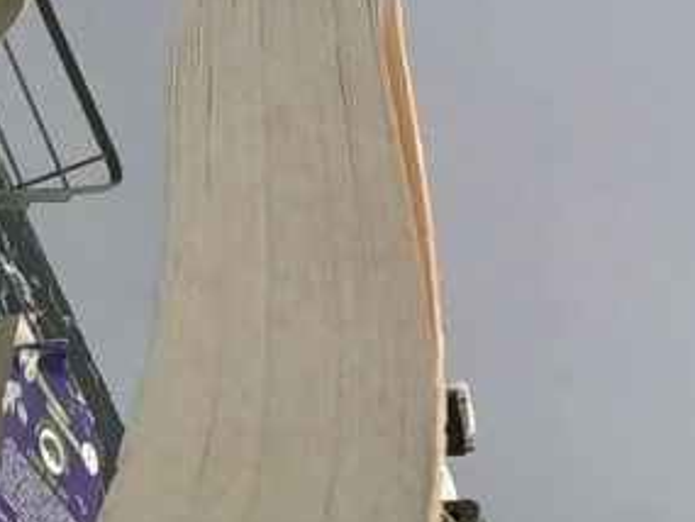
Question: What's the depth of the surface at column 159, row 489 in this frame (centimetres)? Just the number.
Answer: 6.9

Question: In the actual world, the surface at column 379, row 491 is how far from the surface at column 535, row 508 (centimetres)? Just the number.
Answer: 73.8

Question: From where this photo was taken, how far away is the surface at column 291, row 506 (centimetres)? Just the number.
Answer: 6.6

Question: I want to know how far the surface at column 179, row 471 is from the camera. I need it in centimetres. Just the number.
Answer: 6.9

